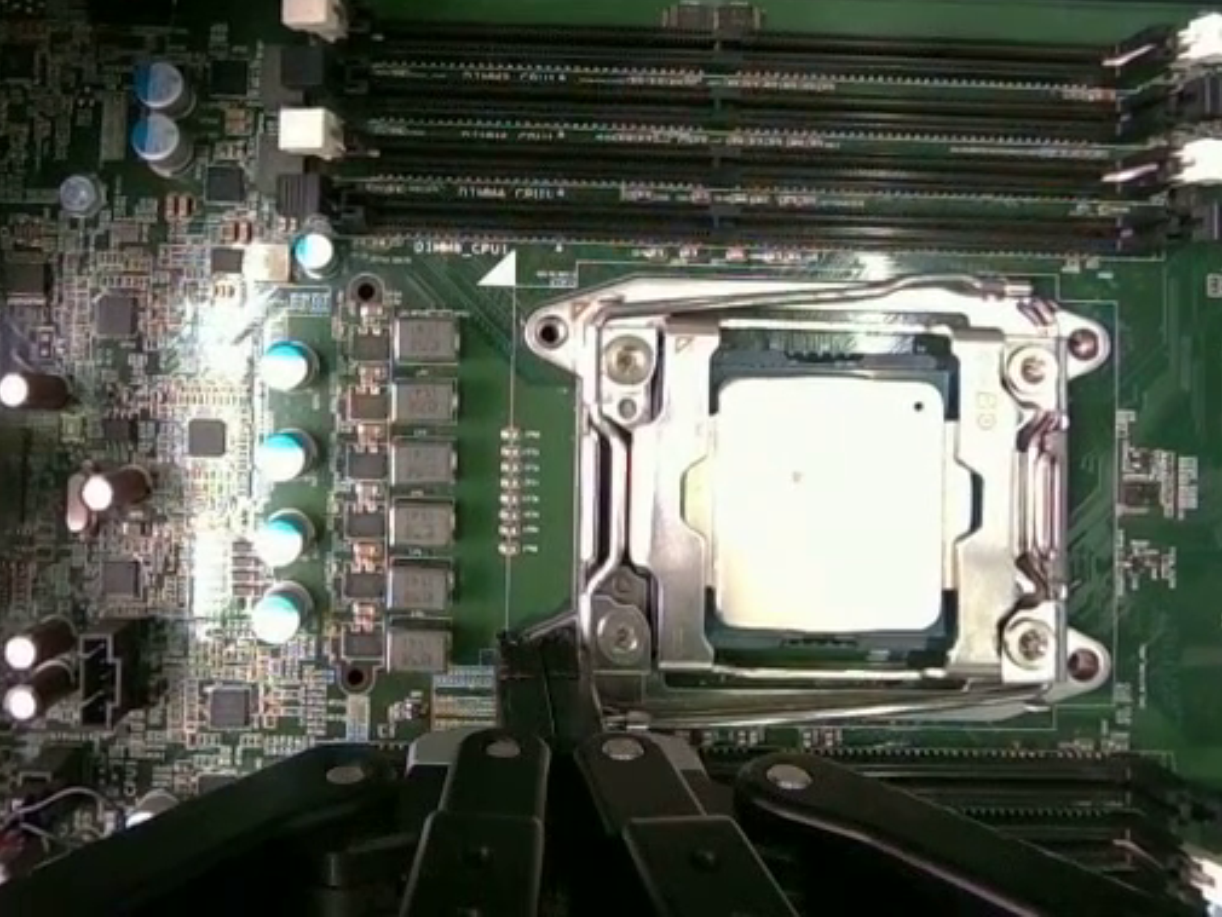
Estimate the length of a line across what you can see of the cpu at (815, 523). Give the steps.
Actual size ≈ 4.3 cm
Endpoints: (815, 376), (815, 630)
Size in the image = 630 − 376 = 254 px
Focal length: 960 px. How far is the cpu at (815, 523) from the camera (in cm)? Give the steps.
Depth = focal length × actual size ÷ size in the image = 960 × 4.3 ÷ 254 = 16.3 cm
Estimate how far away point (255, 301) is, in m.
0.17
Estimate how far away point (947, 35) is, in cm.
17.1
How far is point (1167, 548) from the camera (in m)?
0.17
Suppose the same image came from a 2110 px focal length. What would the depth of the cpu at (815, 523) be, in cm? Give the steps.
Depth = focal length × actual size ÷ size in the image = 2110 × 4.3 ÷ 254 = 35.7 cm
